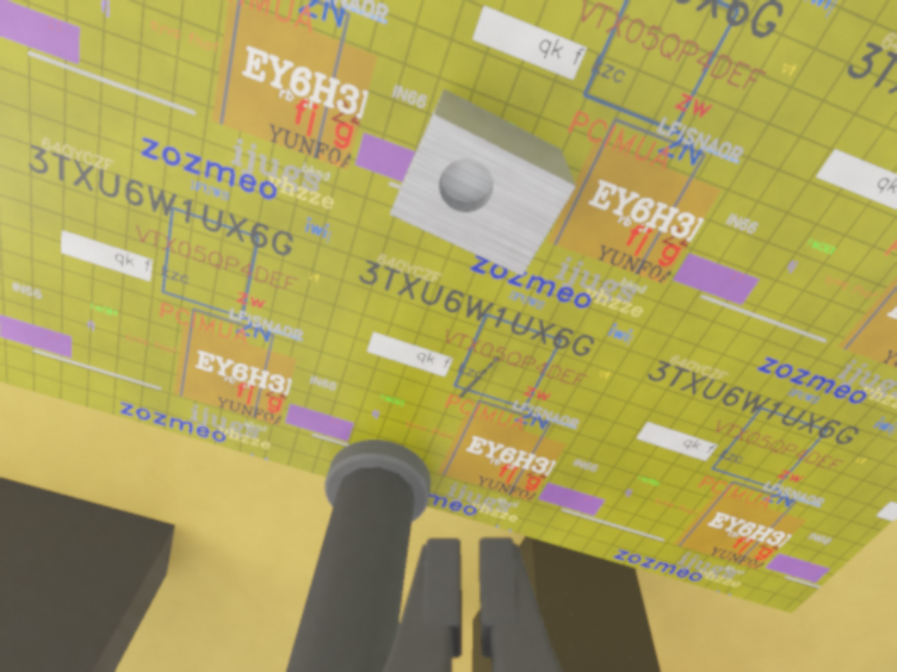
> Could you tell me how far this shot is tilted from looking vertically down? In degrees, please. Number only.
31
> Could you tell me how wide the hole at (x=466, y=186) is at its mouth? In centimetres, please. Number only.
2.8
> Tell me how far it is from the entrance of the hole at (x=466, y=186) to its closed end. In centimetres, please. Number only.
1.7
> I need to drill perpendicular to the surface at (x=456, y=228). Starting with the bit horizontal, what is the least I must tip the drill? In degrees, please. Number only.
90
